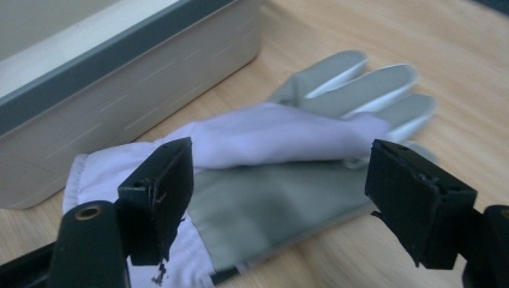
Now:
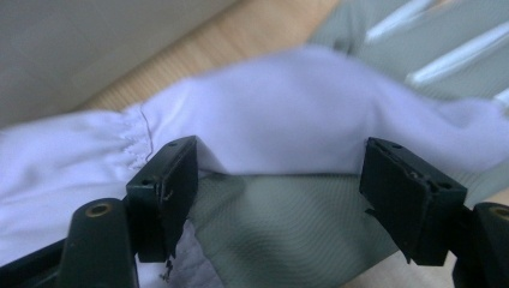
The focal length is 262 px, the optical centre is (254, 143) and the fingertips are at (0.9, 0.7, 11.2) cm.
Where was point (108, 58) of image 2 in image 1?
[146, 114]
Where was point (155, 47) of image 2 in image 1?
[175, 107]
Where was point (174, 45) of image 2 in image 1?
[187, 105]
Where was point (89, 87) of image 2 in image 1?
[134, 133]
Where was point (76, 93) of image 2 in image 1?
[127, 136]
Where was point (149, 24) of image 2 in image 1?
[171, 94]
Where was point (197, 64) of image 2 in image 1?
[200, 115]
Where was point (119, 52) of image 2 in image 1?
[152, 110]
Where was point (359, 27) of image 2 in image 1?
[302, 91]
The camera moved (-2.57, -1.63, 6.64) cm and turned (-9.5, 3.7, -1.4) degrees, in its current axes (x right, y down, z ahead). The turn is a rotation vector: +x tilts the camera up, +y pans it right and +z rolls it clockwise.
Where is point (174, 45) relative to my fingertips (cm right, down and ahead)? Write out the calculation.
In image 1: (187, 105)
Lens distortion: small, but there's too little parallax to triangulate reliably
Depth by eye ~ 14.4 cm
Right of the camera = (x - centre x) * depth / focal length = (174 - 254) * 14.4 / 262 = -4.4 cm
Down from the camera = (y - centre y) * depth / focal length = (45 - 143) * 14.4 / 262 = -5.4 cm
Offset = (right, down, depth) - fingertips = (-4.4, -5.4, 14.4) - (0.9, 0.7, 11.2) = (-5.3, -6.1, 3.2) cm
Between the fingers? no
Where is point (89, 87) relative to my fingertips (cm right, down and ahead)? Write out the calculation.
In image 1: (134, 133)
Lens distortion: small
With the camera's turn undone = (134, 133) rotated by (9.5, -3.7, 1.4) degrees = (111, 84)
Shift in x = 111 - 89 = 22 px
Pixels from centre = 111 - 254 = -143 px
Depth = (focal length * move right - pixels from centre * move ahead) / shift = (262 * (-2.57) - (-143) * 6.64) / 22 = (-673.34 - (-949.52)) / 22 = 276.18 / 22 = 12.6 cm
Right of the camera = (x - centre x) * depth / focal length = (89 - 254) * 12.6 / 262 = -7.9 cm
Down from the camera = (y - centre y) * depth / focal length = (87 - 143) * 12.6 / 262 = -2.7 cm
Offset = (right, down, depth) - fingertips = (-7.9, -2.7, 12.6) - (0.9, 0.7, 11.2) = (-8.8, -3.4, 1.4) cm
Between the fingers? no
